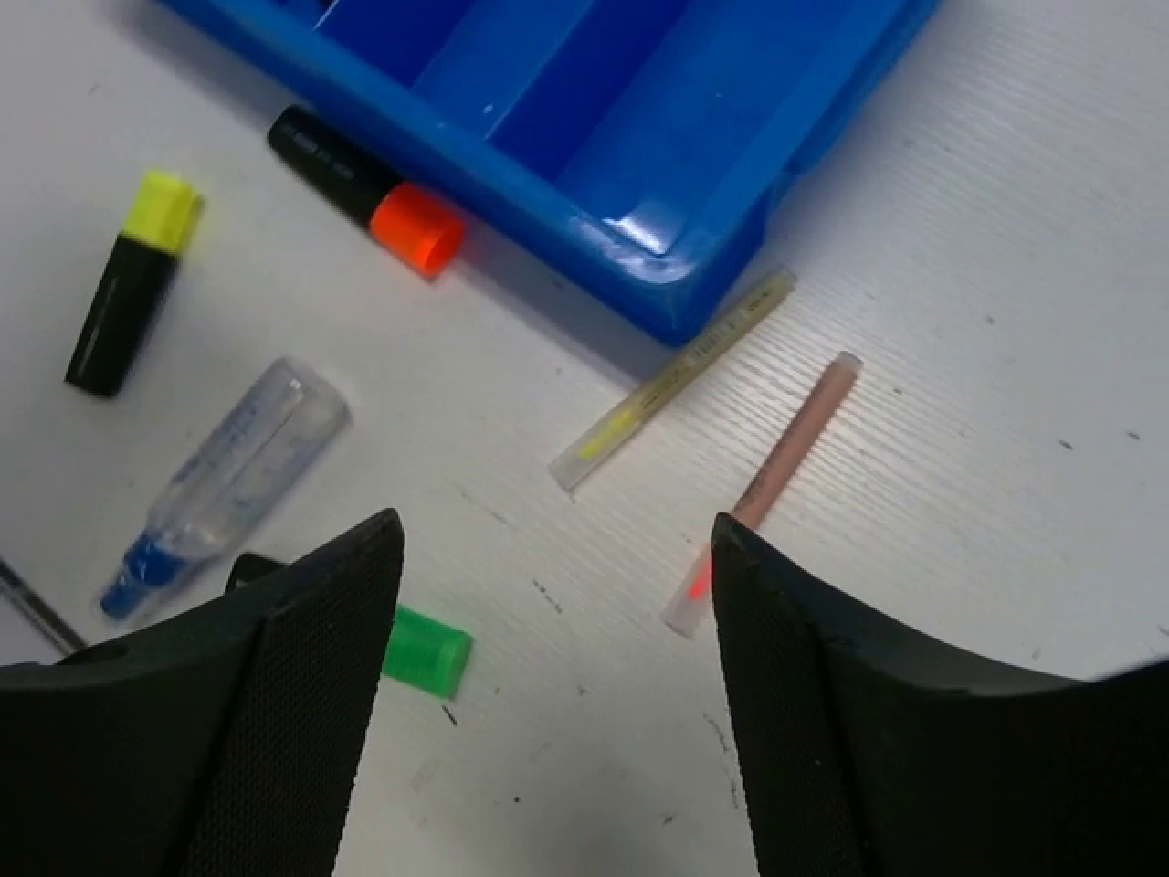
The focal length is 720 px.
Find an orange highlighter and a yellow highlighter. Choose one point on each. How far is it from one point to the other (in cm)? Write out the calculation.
Orange highlighter: at (404, 218), depth ≈ 29.2 cm
Yellow highlighter: at (651, 397), depth ≈ 27.2 cm
Offset in the image plane ≈ 12.4 cm
Depth offset = 29.2 − 27.2 = 2.0 cm
Total distance = √(offset in the image plane² + depth offset²) = √(12.4² + 2.0²) = 12.6 cm
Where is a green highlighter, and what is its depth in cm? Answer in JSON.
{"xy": [428, 653], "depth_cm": 26.8}
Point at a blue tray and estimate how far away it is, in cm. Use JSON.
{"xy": [627, 136], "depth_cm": 29.0}
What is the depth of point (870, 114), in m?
0.28
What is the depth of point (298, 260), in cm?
31.7
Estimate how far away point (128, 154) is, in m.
0.34
